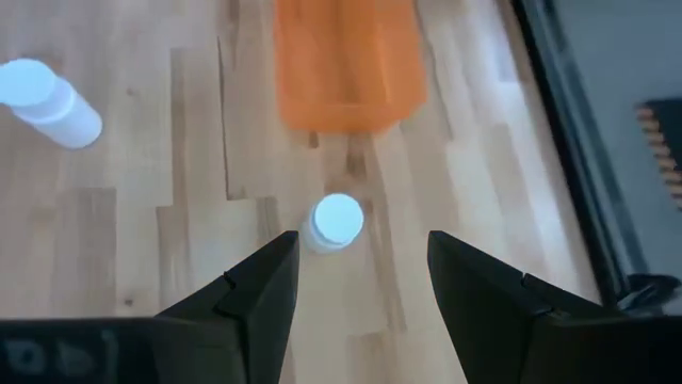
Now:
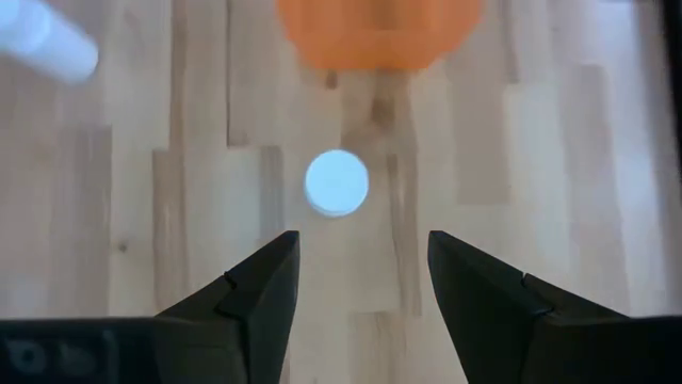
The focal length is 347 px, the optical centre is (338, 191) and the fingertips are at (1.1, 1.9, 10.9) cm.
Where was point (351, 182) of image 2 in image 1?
[347, 215]
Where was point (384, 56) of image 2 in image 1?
[354, 122]
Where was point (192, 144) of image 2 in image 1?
[194, 199]
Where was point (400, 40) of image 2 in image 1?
[366, 110]
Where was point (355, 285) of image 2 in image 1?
[348, 312]
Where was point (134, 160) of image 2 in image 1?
[139, 217]
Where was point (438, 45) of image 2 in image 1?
[394, 114]
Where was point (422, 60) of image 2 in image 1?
[383, 125]
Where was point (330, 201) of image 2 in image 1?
[332, 231]
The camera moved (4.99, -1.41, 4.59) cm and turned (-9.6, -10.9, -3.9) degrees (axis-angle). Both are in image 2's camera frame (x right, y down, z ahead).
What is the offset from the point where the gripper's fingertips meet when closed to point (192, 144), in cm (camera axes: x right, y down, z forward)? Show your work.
In image 1: (194, 199)
Lens distortion: small
Corrected for the turn = (194, 199) rotated by (9.6, 10.9, 3.9) degrees = (267, 134)
Parallax in x = 267 - 192 = 75 px
Pixels from centre = 267 - 338 = -71 px
Depth = (focal length * move right - pixels from centre * move ahead) / parallax = (347 * 4.99 - (-71) * 4.59) / 75 = (1731.53 - (-325.89)) / 75 = 2057.42 / 75 = 27.4 cm
Right of the camera = (x - centre x) * depth / focal length = (192 - 338) * 27.4 / 347 = -11.5 cm
Down from the camera = (y - centre y) * depth / focal length = (144 - 191) * 27.4 / 347 = -3.7 cm
From the fingertips = (right, down, depth) - fingertips = (-11.5, -3.7, 27.4) - (1.1, 1.9, 10.9) = (-12.6, -5.6, 16.5) cm
Is that point where the fingertips would close? no
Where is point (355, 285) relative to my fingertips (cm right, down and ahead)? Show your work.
In image 1: (348, 312)
Lens distortion: small
Corrected for the turn = (348, 312) rotated by (9.6, 10.9, 3.9) degrees = (407, 254)
Parallax in x = 407 - 355 = 52 px
Pixels from centre = 407 - 338 = 69 px
Depth = (focal length * move right - pixels from centre * move ahead) / parallax = (347 * 4.99 - 69 * 4.59) / 52 = (1731.53 - 316.71) / 52 = 1414.82 / 52 = 27.2 cm
Right of the camera = (x - centre x) * depth / focal length = (355 - 338) * 27.2 / 347 = 1.3 cm
Down from the camera = (y - centre y) * depth / focal length = (285 - 191) * 27.2 / 347 = 7.4 cm
From the fingertips = (right, down, depth) - fingertips = (1.3, 7.4, 27.2) - (1.1, 1.9, 10.9) = (0.2, 5.5, 16.3) cm
Is that point where the fingertips would close? no
